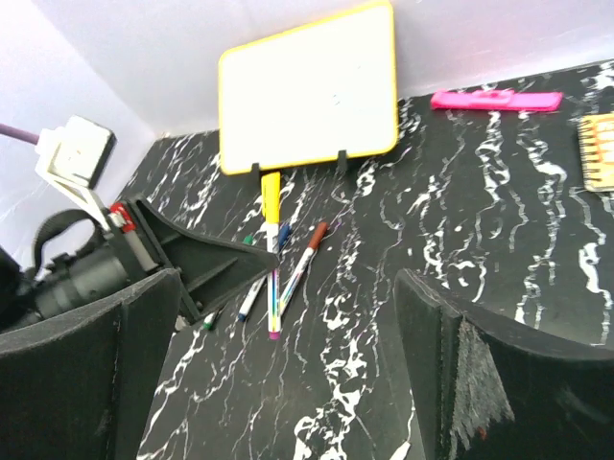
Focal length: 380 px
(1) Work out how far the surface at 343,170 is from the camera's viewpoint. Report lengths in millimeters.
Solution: 523
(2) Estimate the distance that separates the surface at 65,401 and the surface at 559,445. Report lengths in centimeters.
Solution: 9.1
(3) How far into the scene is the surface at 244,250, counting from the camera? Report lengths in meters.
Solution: 0.289
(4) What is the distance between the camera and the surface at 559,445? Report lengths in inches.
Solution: 2.4
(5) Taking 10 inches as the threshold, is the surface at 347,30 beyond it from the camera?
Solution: Yes.
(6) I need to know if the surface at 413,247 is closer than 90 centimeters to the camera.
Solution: Yes.
